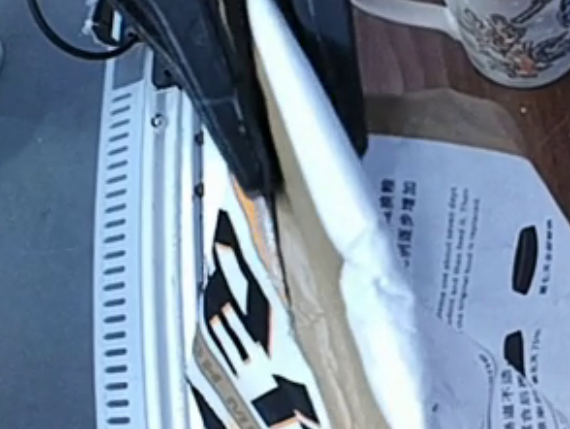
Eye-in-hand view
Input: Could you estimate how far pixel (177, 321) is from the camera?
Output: 16 inches
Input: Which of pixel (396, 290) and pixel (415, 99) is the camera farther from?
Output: pixel (415, 99)
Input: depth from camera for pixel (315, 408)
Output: 5 inches
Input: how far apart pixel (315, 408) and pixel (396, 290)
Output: 2 inches
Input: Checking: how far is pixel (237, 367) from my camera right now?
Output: 7 inches
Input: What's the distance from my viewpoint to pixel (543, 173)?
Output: 14 inches
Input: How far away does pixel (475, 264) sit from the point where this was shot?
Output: 6 inches
